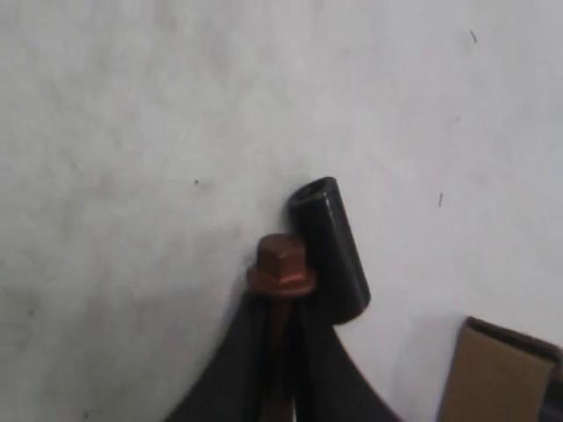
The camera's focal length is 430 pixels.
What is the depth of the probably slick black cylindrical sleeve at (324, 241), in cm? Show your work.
Real size ≈ 4.2 cm
Opposite edges: (307, 184), (348, 321)
Size in pixels = √((348 − 307)² + (321 − 184)²) = 143 px
Distance = focal length × real size / size in pixels = 430 × 4.2 / 143 = 12.6 cm
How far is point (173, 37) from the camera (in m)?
0.12
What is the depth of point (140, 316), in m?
0.12
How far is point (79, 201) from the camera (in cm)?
11.2
